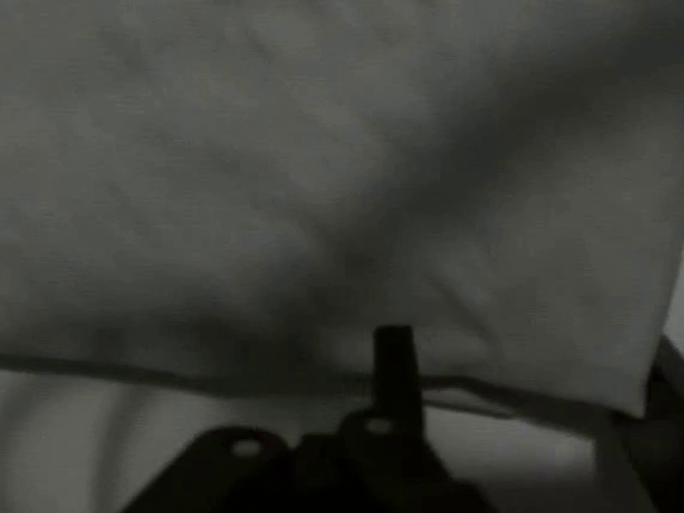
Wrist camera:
Subtracting the depth of the surface at (646,177) from that of the surface at (462,449) gives 0.058 m.
The white cloth located at (297,128) appears at a camera distance of 0.165 m.
The white cloth located at (297,128) lies at a distance from the surface at (204,202) of about 0.026 m.
Taking depth into account, the surface at (455,282) and the surface at (217,41) are 0.064 m apart.
The range from the camera to the surface at (217,41) is 0.167 m.
Given the surface at (204,202) and the surface at (369,483), the farther one from the lens is the surface at (204,202).
In camera coordinates, the surface at (177,282) has a depth of 0.183 m.
